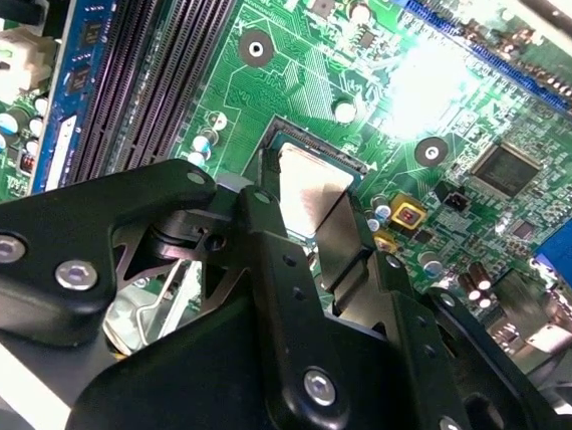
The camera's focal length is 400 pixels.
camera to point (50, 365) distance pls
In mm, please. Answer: 60 millimeters
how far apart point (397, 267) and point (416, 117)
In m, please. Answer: 0.059 meters
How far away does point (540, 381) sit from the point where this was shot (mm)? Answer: 137 millimeters
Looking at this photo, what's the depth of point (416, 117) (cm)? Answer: 14.6 centimeters
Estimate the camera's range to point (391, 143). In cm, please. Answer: 15.2 centimeters
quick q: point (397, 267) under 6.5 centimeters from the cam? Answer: No
